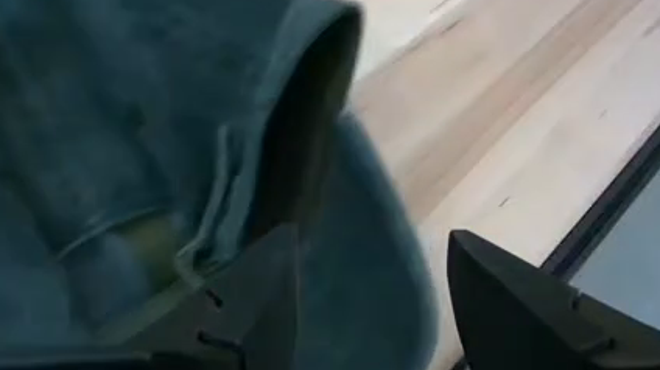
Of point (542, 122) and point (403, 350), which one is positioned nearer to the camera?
point (403, 350)

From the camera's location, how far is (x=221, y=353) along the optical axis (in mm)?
58

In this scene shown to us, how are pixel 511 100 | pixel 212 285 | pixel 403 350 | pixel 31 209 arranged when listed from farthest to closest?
pixel 511 100 > pixel 403 350 > pixel 31 209 > pixel 212 285

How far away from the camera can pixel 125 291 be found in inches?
7.74

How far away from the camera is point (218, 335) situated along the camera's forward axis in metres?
0.062

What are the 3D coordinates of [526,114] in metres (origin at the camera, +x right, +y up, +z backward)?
(0.130, 0.047, -0.330)

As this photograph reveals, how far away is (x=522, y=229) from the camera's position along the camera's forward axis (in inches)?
12.76

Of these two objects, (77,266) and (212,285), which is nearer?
(212,285)

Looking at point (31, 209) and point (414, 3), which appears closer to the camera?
point (31, 209)

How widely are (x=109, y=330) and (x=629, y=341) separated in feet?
0.603

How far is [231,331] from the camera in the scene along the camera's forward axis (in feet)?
0.208

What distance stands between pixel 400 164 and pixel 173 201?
135mm

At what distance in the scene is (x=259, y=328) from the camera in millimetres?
68

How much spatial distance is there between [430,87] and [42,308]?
22.6 cm

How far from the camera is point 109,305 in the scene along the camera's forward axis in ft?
0.642

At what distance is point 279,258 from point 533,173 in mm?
283

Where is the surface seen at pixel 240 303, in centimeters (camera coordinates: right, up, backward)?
(-1.2, -1.6, -7.0)

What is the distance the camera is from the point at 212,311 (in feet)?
0.223

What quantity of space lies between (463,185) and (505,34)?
0.348 feet

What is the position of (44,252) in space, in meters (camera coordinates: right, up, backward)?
(-0.108, -0.025, -0.191)

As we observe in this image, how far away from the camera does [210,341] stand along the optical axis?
2.41 inches

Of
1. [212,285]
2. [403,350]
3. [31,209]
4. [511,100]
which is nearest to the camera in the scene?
[212,285]
